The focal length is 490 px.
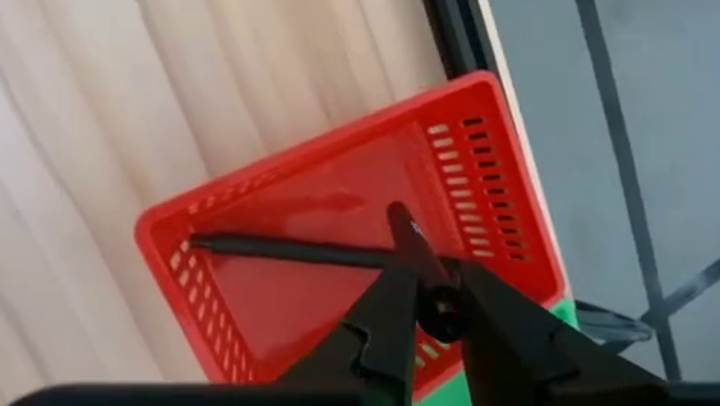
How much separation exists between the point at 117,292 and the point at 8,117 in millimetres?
79

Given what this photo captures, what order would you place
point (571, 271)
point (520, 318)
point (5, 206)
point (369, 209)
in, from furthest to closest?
point (571, 271)
point (369, 209)
point (5, 206)
point (520, 318)

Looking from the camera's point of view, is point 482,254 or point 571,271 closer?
point 482,254

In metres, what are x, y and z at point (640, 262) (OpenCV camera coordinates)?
(0.914, 0.193, 1.538)

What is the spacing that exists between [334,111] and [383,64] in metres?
0.04

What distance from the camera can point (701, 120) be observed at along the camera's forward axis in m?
1.60

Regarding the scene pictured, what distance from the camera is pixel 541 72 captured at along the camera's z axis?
132.8cm

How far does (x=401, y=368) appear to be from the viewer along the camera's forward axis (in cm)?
6.2

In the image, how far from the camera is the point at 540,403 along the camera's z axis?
60mm

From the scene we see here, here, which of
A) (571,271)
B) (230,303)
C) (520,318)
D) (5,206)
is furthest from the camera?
(571,271)

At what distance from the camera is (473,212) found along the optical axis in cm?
25.5

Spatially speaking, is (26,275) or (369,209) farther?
(369,209)

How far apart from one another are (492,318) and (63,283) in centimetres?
19.1

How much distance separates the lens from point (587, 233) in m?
1.44

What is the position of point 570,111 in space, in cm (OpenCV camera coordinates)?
(61.1, -26.4, 138.0)

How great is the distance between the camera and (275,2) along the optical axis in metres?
0.23

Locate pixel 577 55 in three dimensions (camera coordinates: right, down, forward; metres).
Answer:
(0.632, -0.427, 1.372)

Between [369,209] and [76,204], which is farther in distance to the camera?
[369,209]

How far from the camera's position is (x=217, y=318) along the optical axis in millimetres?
204

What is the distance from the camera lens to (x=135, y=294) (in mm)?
216

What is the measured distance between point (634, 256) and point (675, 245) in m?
0.20

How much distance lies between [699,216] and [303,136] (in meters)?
1.86
